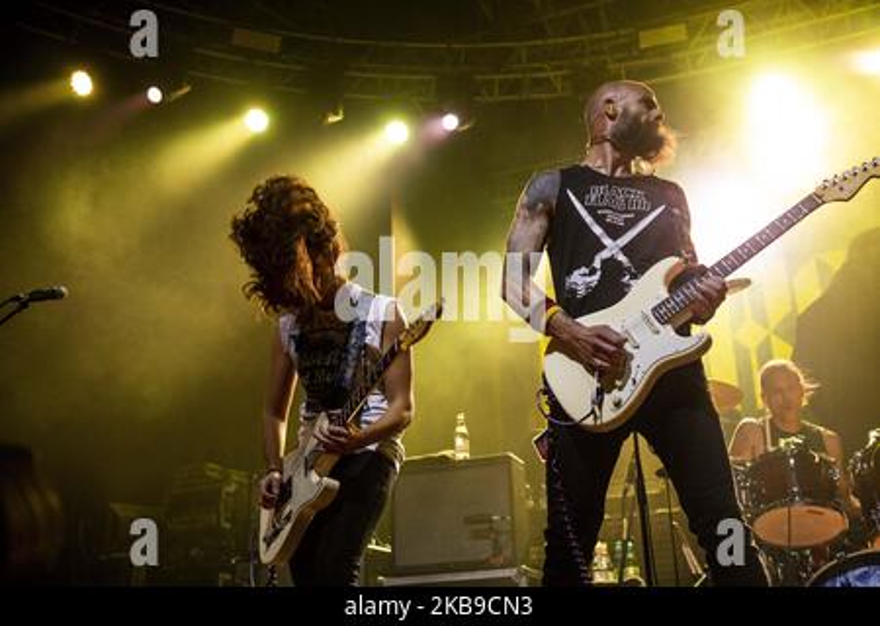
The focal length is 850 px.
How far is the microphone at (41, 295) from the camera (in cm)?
512.9
